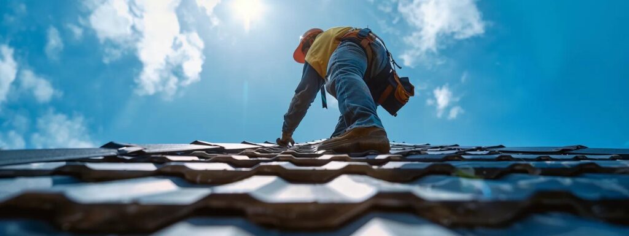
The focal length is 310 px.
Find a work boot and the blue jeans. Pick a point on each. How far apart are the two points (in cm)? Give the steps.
Work boot: at (359, 141), depth ≈ 114.6 cm
Blue jeans: at (351, 88), depth ≈ 136.8 cm
Difference across the image ≈ 21.0 cm
Depth difference = 136.8 - 114.6 = 22.2 cm
Straight-line distance = sqrt(difference across the image^2 + depth difference^2) = sqrt(21.0^2 + 22.2^2) = 30.6 cm
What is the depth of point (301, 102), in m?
1.924
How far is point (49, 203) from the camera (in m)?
0.563
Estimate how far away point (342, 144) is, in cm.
115.8
